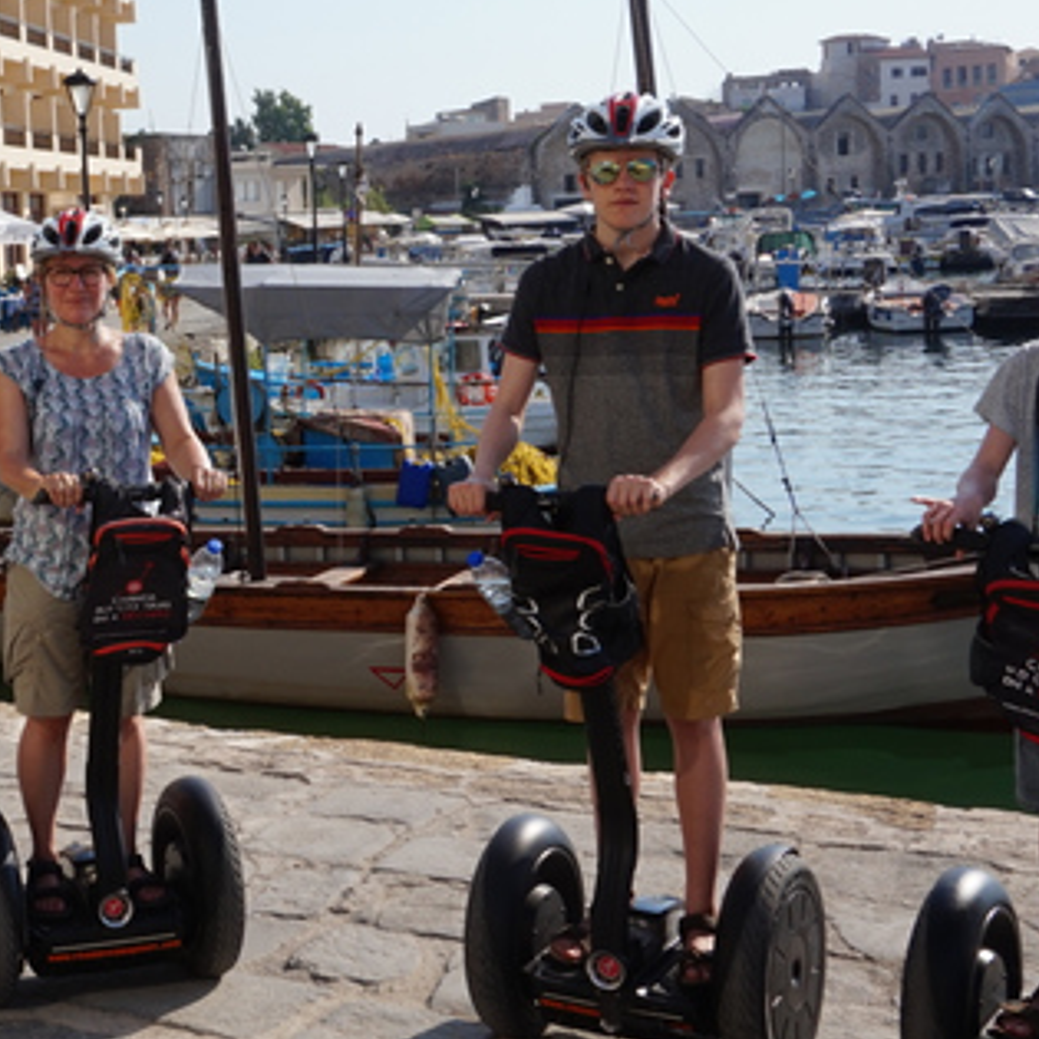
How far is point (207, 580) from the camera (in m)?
4.516
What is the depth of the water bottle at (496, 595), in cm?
410.5
